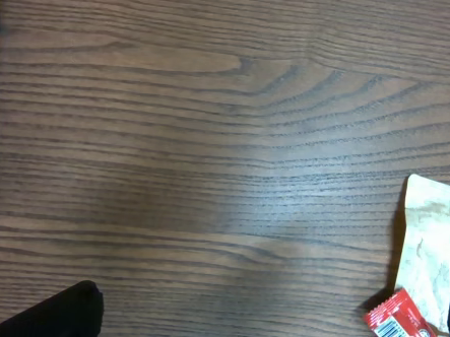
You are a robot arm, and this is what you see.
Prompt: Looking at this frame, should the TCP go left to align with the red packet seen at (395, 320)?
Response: no

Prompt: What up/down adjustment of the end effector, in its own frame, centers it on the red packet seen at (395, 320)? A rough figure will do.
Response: down 10 centimetres

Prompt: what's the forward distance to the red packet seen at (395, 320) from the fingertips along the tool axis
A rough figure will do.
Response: 8 centimetres

